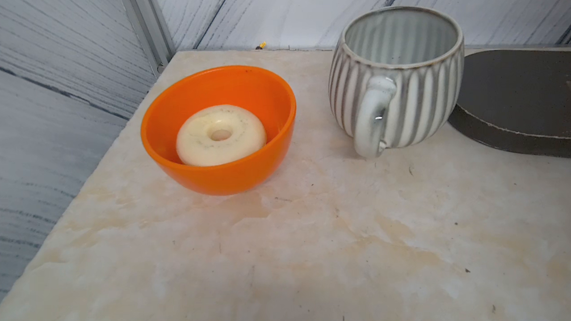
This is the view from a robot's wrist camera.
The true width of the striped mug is 3.6 inches.
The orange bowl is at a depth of 7.8 inches.
